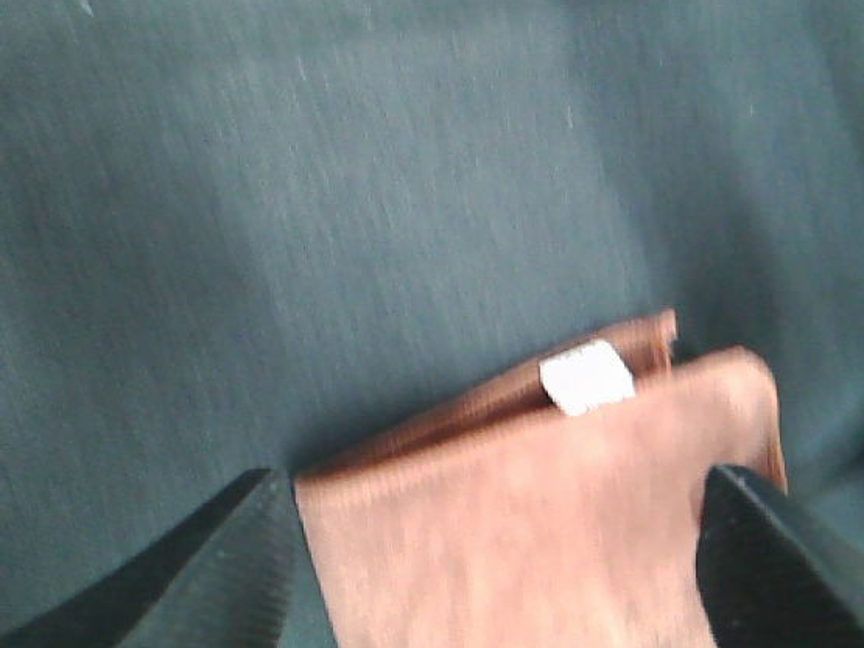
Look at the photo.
distance from fingertips to the small white tag near (587,377):
17.0 cm
